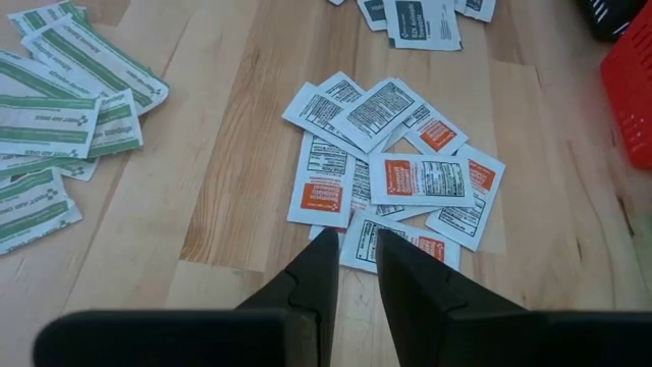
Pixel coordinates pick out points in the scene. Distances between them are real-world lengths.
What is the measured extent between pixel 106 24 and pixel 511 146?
0.283 metres

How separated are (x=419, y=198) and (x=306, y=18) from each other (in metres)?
0.158

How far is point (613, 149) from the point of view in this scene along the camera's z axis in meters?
0.223

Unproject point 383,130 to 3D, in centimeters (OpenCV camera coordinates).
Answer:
(3.6, -3.2, 20.4)

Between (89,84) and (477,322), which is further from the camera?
(89,84)

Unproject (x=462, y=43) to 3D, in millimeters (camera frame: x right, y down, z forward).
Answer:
(105, -107, 251)

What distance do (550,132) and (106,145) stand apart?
27.7 cm

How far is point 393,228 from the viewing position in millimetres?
182

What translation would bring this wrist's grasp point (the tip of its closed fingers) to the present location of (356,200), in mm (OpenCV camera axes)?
(7, -9, 76)

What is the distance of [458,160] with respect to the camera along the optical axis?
20.2 cm

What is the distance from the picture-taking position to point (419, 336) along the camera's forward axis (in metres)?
0.071

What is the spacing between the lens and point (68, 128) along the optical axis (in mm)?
178

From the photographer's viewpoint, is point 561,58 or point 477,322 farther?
point 561,58

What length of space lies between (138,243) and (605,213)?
270 mm

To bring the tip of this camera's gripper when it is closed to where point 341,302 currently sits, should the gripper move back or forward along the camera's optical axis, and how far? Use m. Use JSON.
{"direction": "forward", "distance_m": 0.055}

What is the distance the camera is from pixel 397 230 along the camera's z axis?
182 mm

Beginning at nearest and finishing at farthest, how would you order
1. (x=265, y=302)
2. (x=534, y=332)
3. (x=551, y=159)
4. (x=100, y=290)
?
(x=534, y=332)
(x=265, y=302)
(x=100, y=290)
(x=551, y=159)

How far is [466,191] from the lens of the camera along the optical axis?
0.639 ft

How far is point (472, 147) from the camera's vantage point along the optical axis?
0.212 metres

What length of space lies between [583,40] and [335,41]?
20.5cm

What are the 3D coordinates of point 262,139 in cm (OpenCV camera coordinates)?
(-3.7, -2.7, 19.9)

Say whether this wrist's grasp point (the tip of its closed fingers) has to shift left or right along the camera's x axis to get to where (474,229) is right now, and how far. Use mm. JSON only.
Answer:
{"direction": "right", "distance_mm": 74}

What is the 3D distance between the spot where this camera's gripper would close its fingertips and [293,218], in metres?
0.075

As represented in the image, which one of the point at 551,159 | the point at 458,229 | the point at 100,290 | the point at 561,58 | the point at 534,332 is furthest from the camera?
the point at 561,58

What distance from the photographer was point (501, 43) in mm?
255

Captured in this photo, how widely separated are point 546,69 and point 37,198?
33.9 centimetres

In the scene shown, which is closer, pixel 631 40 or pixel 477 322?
pixel 477 322
